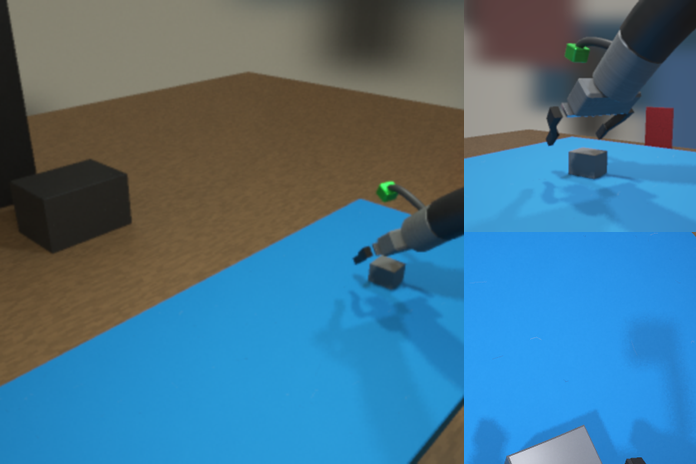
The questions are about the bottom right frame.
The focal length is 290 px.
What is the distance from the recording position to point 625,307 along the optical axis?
284mm

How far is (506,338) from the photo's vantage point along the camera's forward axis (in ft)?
0.757

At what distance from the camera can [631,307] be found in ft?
0.938

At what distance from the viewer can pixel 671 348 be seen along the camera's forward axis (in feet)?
0.899

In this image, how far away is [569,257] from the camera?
302mm

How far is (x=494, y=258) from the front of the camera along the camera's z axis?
0.274 m

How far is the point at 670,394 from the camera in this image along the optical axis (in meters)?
0.247

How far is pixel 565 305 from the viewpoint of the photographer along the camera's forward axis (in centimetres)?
26.5

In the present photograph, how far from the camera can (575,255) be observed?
0.305 metres
